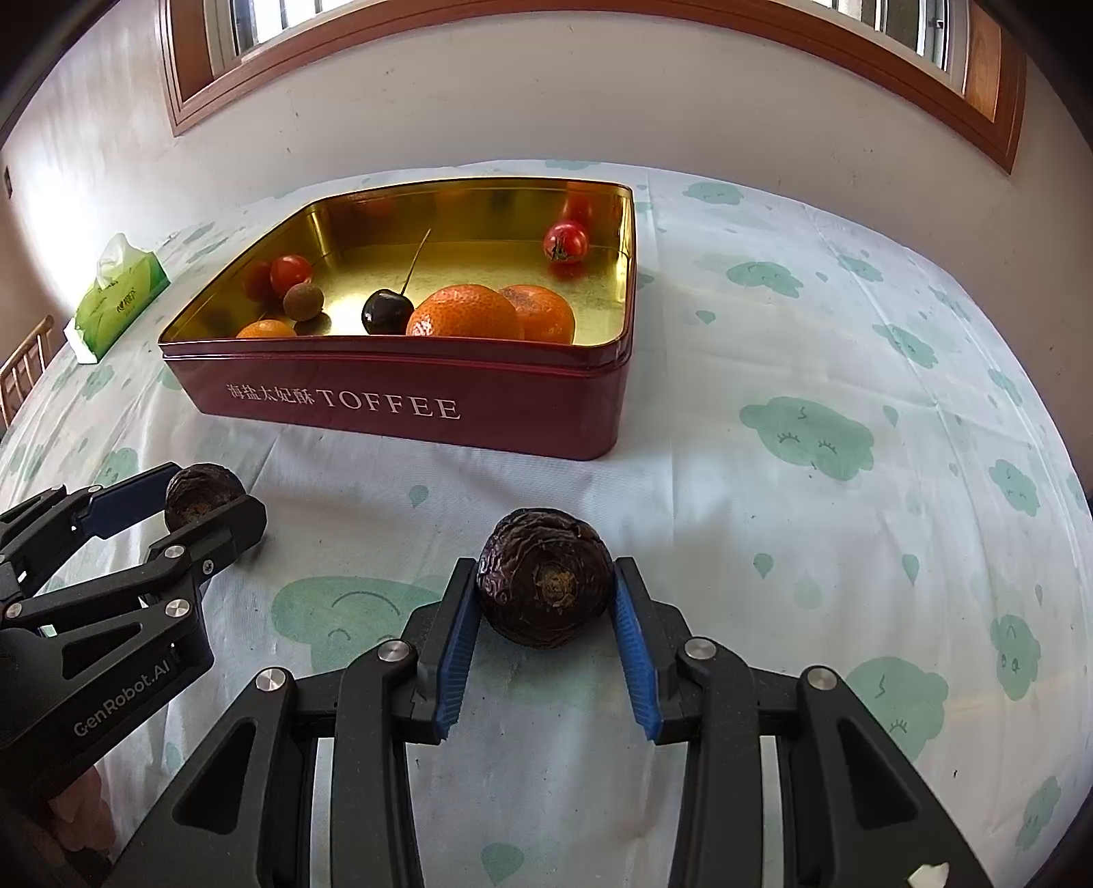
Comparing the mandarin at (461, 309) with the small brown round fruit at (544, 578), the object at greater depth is the mandarin.
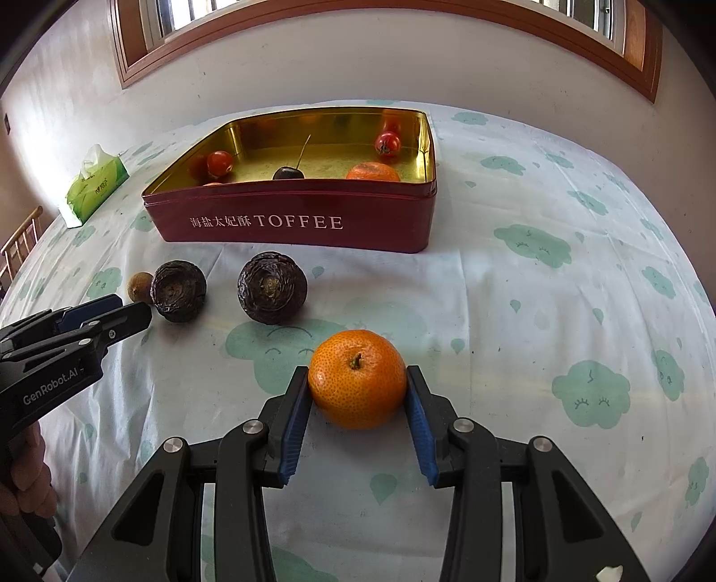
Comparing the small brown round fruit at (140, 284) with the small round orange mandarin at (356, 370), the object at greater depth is the small brown round fruit.
